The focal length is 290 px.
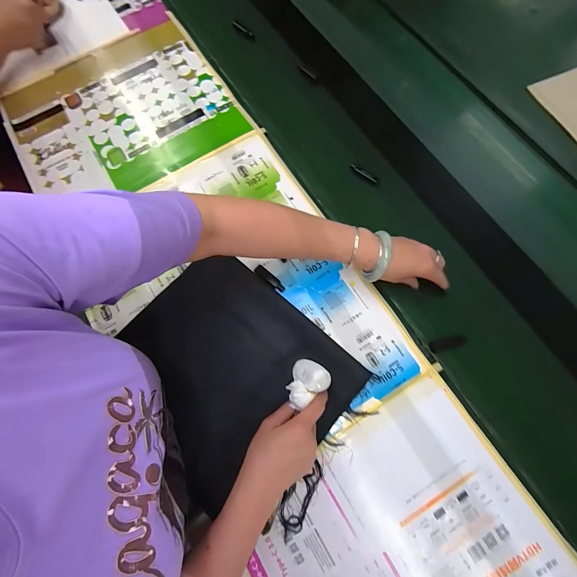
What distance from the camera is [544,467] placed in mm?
378

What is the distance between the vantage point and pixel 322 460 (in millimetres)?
389

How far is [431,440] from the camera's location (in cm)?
39.0

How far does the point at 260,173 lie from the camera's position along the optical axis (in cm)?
50.9

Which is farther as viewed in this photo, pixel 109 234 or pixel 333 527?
pixel 333 527

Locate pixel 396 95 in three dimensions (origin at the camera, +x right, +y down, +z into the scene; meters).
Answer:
(0.211, -0.376, 0.561)

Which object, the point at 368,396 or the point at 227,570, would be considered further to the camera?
the point at 368,396

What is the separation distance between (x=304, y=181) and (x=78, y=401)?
463mm

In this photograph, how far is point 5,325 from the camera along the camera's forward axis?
182mm

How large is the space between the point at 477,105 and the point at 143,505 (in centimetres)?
78.4

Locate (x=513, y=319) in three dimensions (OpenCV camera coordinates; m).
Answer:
(0.381, 0.052, 0.488)

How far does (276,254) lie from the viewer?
36.6 centimetres

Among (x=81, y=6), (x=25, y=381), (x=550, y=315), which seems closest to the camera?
(x=25, y=381)

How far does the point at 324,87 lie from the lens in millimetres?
574

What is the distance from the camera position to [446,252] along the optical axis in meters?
0.513

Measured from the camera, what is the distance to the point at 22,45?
55.3 cm

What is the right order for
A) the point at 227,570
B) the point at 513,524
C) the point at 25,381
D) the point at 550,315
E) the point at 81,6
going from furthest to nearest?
the point at 81,6, the point at 550,315, the point at 513,524, the point at 227,570, the point at 25,381

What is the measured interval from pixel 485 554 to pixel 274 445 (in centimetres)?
29.7

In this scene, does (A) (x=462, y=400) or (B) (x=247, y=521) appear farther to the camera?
(A) (x=462, y=400)

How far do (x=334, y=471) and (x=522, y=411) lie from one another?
0.975 feet

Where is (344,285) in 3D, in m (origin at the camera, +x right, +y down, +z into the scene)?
(0.088, -0.004, 0.451)

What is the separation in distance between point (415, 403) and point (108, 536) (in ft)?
1.194

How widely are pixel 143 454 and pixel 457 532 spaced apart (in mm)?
387
